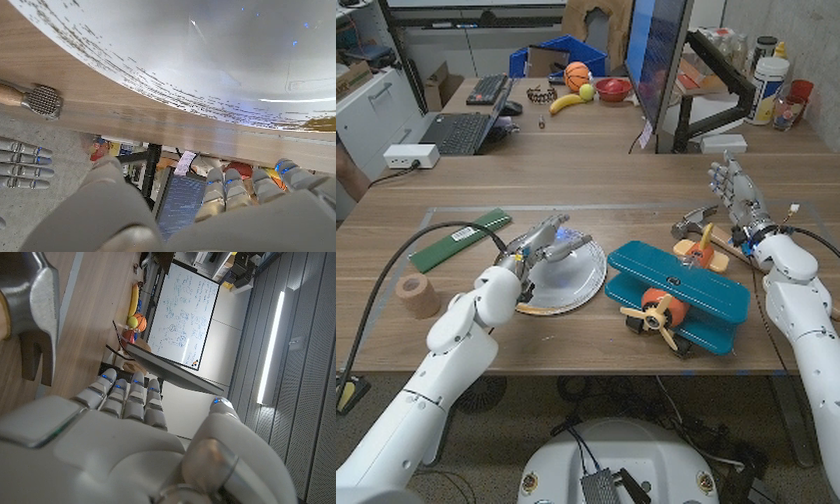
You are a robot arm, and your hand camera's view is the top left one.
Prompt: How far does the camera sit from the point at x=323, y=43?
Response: 0.118 meters

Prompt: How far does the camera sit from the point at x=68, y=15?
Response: 0.149 meters

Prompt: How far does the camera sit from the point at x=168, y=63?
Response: 0.183 meters

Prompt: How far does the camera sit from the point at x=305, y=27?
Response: 0.112 meters

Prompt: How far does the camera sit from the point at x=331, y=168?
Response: 0.411 meters

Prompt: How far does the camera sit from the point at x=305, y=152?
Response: 0.352 meters

